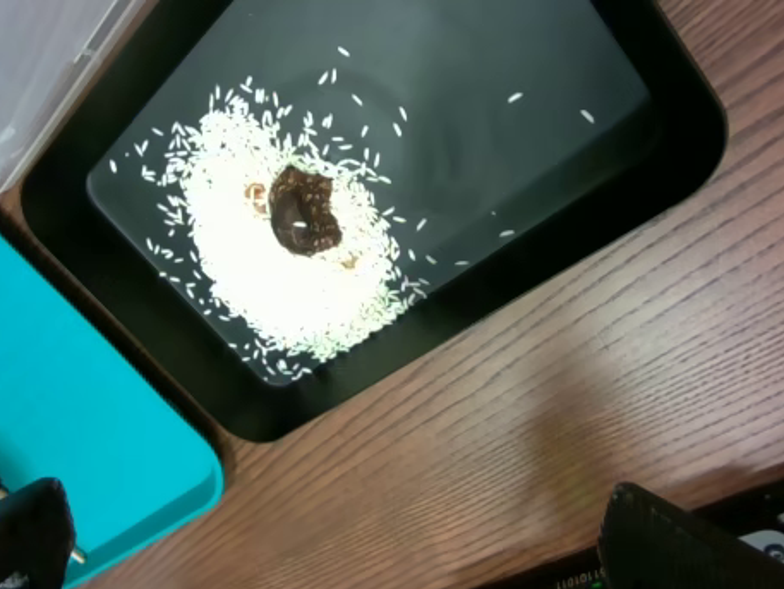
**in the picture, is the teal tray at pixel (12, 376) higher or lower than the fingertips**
The teal tray at pixel (12, 376) is higher in the picture.

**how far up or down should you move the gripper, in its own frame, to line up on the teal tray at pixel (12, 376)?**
Go 139 mm down.

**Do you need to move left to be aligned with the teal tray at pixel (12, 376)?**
Yes

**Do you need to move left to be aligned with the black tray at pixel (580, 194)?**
No

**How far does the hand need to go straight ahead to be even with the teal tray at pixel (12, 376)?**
267 mm ahead.

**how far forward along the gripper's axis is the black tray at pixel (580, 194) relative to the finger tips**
176 mm or so.

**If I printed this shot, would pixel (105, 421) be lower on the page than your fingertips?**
No.

